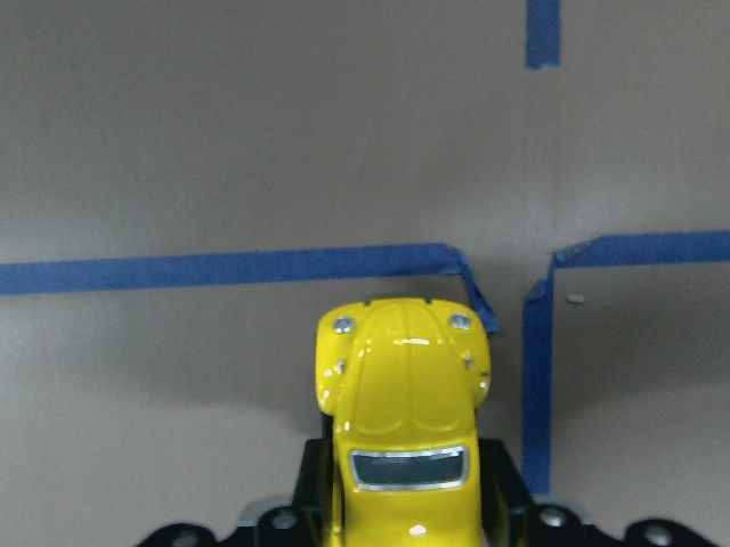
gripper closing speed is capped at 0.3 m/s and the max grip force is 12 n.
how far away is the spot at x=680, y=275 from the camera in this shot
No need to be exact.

17 cm

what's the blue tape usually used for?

masking or marking off areas

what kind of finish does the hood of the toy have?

it's smooth and glossy, with shiny highlights on it.

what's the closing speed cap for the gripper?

the closing speed is capped at 0.3 m/s.

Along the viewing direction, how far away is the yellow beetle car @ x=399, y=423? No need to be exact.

13 cm

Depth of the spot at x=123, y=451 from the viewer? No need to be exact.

18 cm

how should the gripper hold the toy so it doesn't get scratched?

grip it gently by both sides and don't squeeze too hard.

